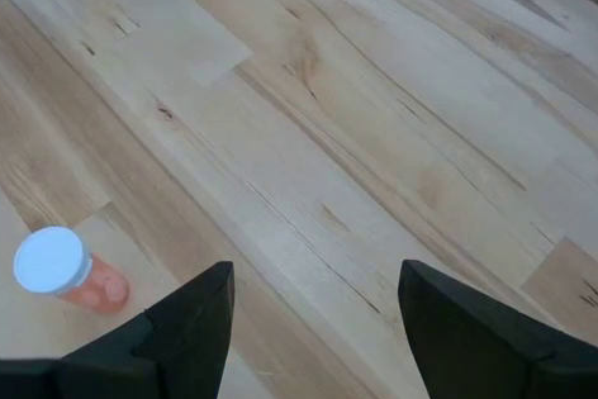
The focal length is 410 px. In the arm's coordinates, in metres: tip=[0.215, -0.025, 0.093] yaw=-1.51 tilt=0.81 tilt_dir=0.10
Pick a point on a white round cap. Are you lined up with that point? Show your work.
White round cap: pixel (51, 259)
Going straight down, the gripper lands at: (307, 337)
Gap right in the image: about -0.099 m
Gap up in the image: about 0.019 m
Image right, in the arm's axes = (cos(yaw), sin(yaw)) = (cos(-1.51), sin(-1.51)) = (0.061, -0.998)
Image up, in the arm's axes = (-sin(yaw), cos(yaw)) = (0.998, 0.061)
Move = gap right * image right + gap up * image up = -0.099 * (0.061, -0.998) + 0.019 * (0.998, 0.061) = (0.013, 0.100) m
Target = tip + move = (0.215, -0.025) + (0.013, 0.100) = (0.228, 0.075) m
Distance to move = sqrt(0.013^2 + 0.100^2) = 0.101 m
Lined up (within 0.02 m)? 0.101 >= 0.02, so no
